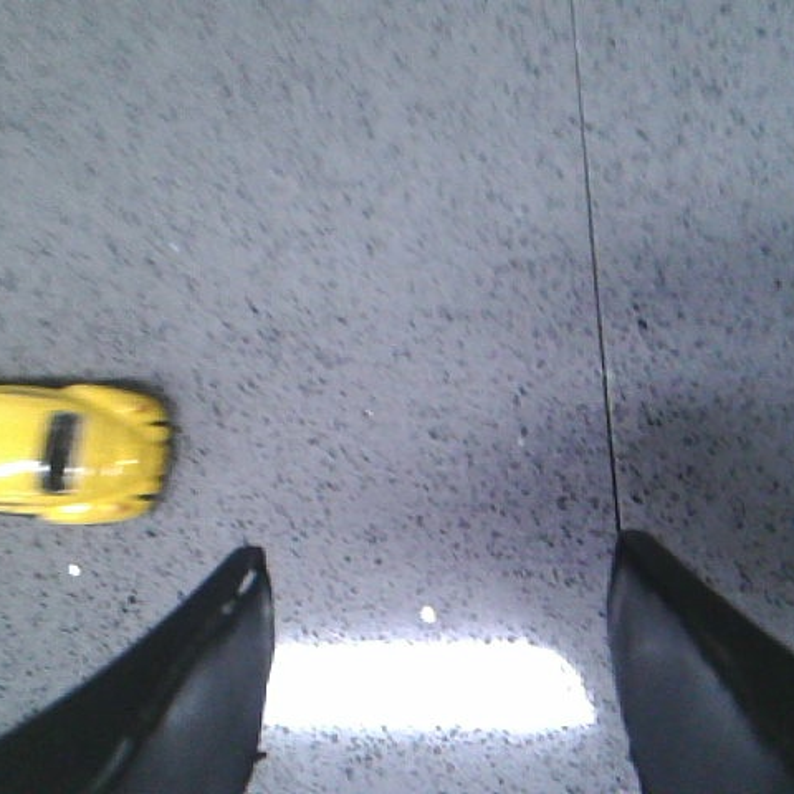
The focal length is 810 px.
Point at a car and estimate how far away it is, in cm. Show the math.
Position in the image: (75, 454)
Endpoints: (33, 514), (43, 387)
Span in pixels = √((43 − 33)² + (514 − 387)²) = 127 px
Real span ≈ 4.3 cm
Depth = focal length × real span / span in pixels = 810 × 4.3 / 127 = 27.4 cm
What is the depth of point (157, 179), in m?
0.31
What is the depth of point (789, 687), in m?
0.07
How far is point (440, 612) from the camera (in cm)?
26.2
